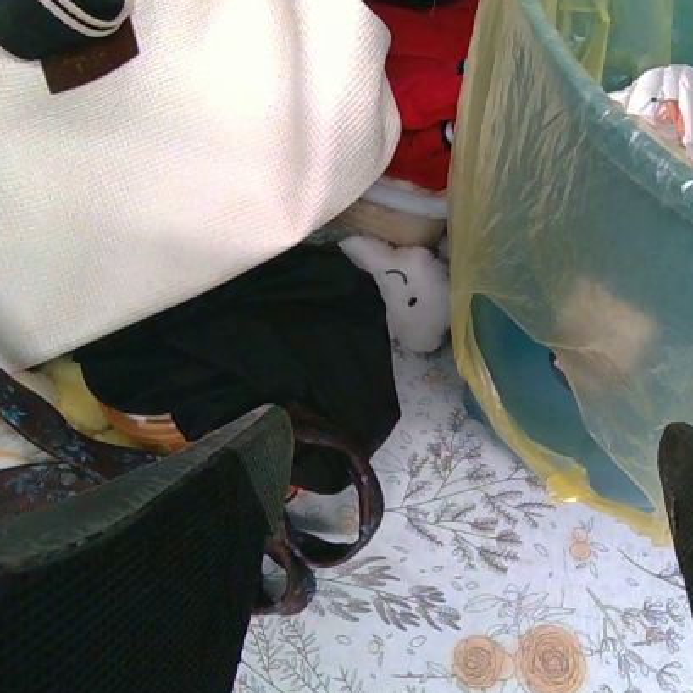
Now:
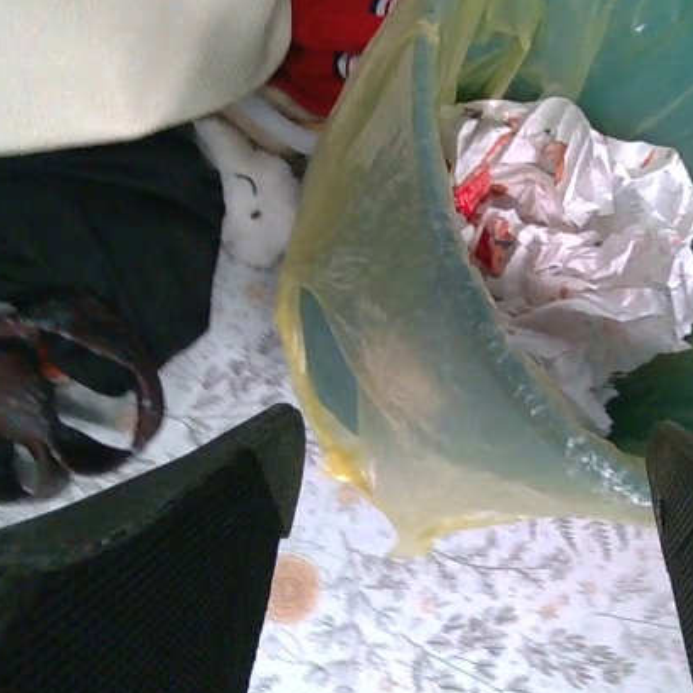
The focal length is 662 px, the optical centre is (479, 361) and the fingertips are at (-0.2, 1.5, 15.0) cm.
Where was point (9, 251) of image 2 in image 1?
[218, 375]
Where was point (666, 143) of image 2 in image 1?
out of view
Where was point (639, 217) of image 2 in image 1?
out of view
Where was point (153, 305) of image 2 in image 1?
[347, 400]
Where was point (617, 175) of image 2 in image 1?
out of view
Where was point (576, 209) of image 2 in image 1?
out of view
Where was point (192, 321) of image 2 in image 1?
[384, 409]
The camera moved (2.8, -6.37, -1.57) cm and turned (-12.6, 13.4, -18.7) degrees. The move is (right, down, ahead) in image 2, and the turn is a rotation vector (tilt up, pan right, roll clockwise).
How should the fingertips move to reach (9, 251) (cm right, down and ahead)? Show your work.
In image 1: (218, 375)
Lens distortion: small
Corrected for the turn = (218, 375) rotated by (12.6, -13.4, 18.7) degrees = (42, 93)
Parallax in y = 93 - 251 = -158 px
Pixels from centre = 93 - 361 = -268 px
Depth = (focal length · move down - pixels from centre · move ahead) / parallax = (662 · (-6.37) - (-268) · (-1.57)) / (-158) = (-4216.94 - 420.76) / (-158) = -4637.7 / (-158) = 29.4 cm
Right of the camera ≈ -21.2 cm
Down from the camera ≈ -4.9 cm
Offset = (right, down, depth) - fingertips = (-21.2, -4.9, 29.4) - (-0.2, 1.5, 15.0) = (-21.0, -6.4, 14.4) cm
Would the fingertips close on that exact spot? no
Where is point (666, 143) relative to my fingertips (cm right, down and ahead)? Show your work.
In image 1: out of view, so can't triangulate
Depth by eye ≈ 34.9 cm
Right of the camera = (x - centre x) · depth / focal length = (666 - 479) · 34.9 / 662 = 9.9 cm
Down from the camera = (y - centre y) · depth / focal length = (143 - 361) · 34.9 / 662 = -11.5 cm
Offset = (right, down, depth) - fingertips = (9.9, -11.5, 34.9) - (-0.2, 1.5, 15.0) = (10.1, -13.0, 19.9) cm
Would the fingertips close on that exact spot? no
